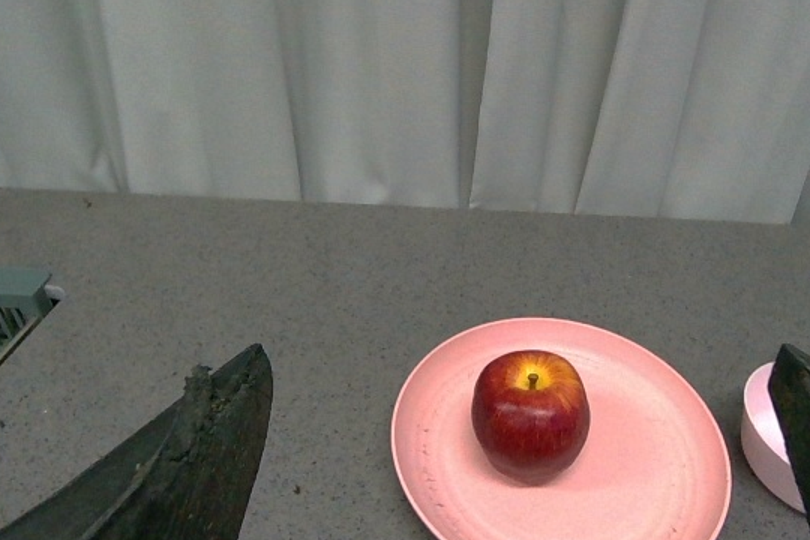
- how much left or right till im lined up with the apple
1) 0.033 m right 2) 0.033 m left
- 1
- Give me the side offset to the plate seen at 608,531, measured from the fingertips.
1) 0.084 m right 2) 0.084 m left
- 1
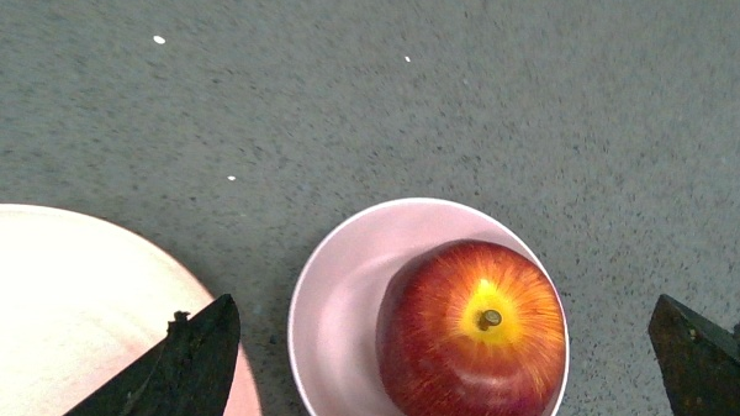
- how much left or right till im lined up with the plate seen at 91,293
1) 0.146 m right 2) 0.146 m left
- 2
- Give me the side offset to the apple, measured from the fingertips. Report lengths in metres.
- 0.018 m right.
